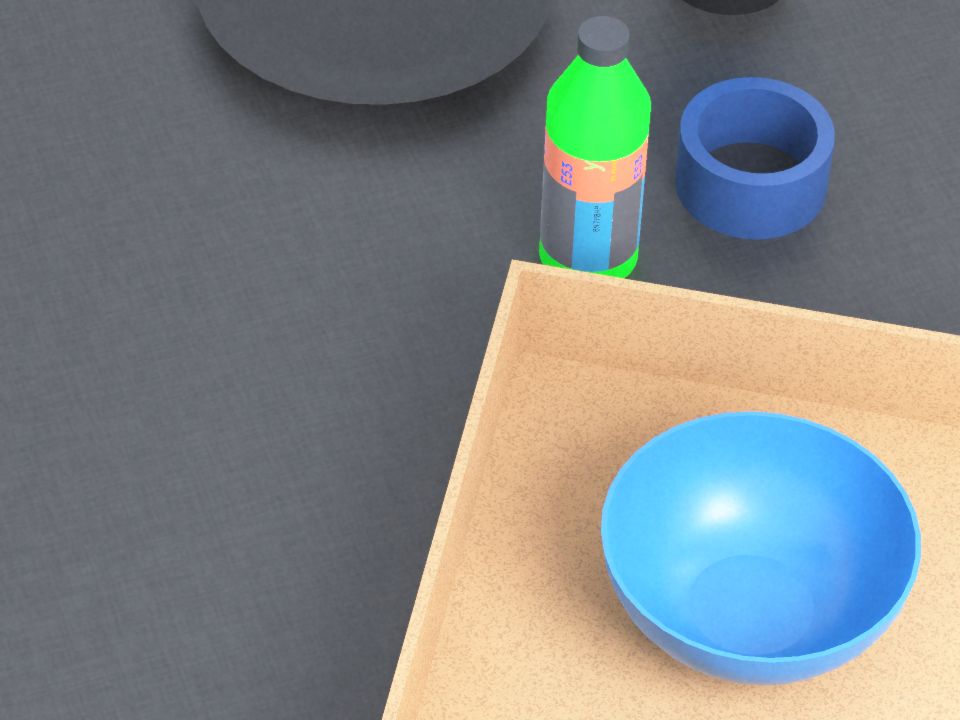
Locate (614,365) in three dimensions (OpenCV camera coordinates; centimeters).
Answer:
(8.1, 0.3, 201.2)

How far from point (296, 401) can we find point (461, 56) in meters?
0.311

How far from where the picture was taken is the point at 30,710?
1.839 meters

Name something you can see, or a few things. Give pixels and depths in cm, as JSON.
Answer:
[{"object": "bottle", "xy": [595, 157], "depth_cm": 197.5}, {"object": "bowl", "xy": [759, 546], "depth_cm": 191.7}]

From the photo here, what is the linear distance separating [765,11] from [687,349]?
34.2 centimetres

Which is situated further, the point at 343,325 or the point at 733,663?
the point at 343,325

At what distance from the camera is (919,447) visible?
1.977 m

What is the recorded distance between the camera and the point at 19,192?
82.84 inches

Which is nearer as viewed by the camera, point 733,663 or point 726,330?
point 733,663

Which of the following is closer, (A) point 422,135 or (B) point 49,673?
(B) point 49,673

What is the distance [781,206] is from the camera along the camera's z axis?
207.3cm

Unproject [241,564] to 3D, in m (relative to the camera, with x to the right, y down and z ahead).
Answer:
(-0.137, 0.118, 1.910)

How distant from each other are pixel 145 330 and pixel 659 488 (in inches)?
13.56

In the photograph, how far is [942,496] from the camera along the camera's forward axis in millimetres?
1953

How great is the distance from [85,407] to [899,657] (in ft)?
1.658

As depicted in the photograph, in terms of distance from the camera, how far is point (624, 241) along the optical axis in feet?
6.692

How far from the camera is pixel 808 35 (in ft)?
7.278

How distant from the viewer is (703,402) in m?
1.997
